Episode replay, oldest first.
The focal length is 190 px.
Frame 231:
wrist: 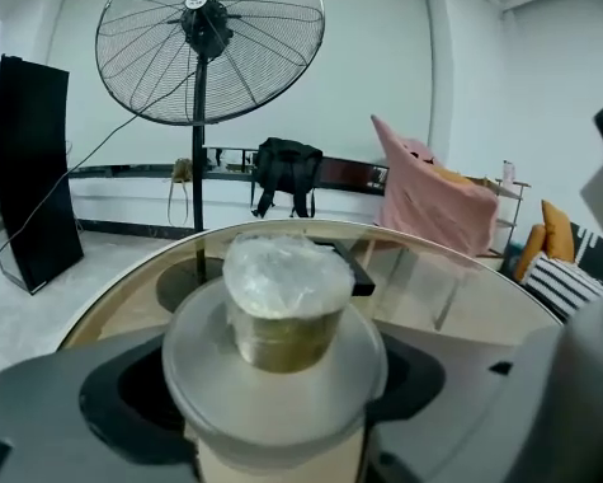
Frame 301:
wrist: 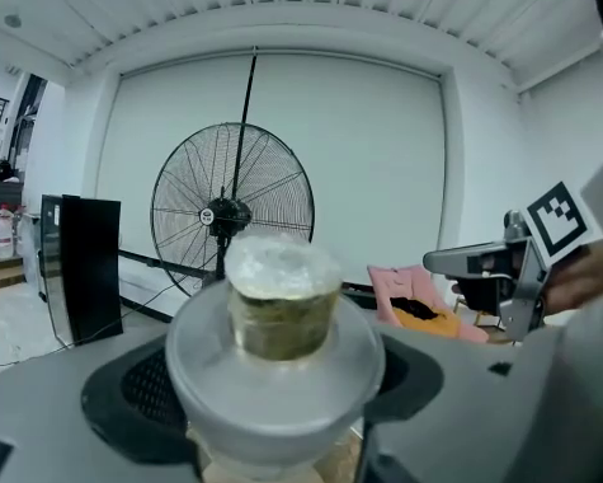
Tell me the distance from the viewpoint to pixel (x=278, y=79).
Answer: The depth is 139.5 cm.
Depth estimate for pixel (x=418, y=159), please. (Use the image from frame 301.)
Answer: Around 151.7 cm.
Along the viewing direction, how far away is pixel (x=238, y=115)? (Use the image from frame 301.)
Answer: It's about 143.4 cm away.
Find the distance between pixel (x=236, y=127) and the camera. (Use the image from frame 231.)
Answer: Approximately 117.1 cm.
